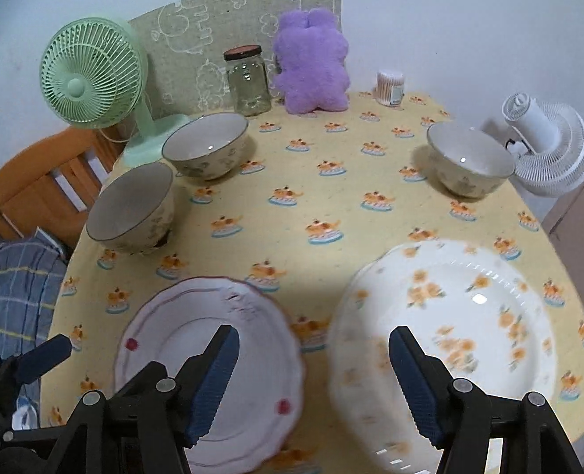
[request] From the camera, how far is point 221,381? Roughly is fine. Reply in plain English.
[reply] Point 221,381 has a depth from the camera of 9 cm.
[request] How far into the scene is point 111,287, counting from the camera? Roughly is fine. Reply in plain English.
[reply] Along the camera's viewing axis, point 111,287 is 29 cm out.
[request] Of point 95,254 and point 270,324, which is a longer way from the camera? Reply in plain English.
[reply] Of point 95,254 and point 270,324, the one with the larger depth is point 95,254.
[request] Which is farther from the spot the photo was taken from, point 290,169 or point 433,225? Reply in plain English.
[reply] In terms of distance to the camera, between point 290,169 and point 433,225 the larger belongs to point 290,169.
[request] Let me know the depth of point 416,176. Roughly is fine. Reply in plain English.
[reply] The photo places point 416,176 at a depth of 34 cm.
[request] Now find how far point 95,254 is from point 290,169. Roughly is fine. Reply in plain English.
[reply] The distance from point 290,169 to point 95,254 is 31 cm.
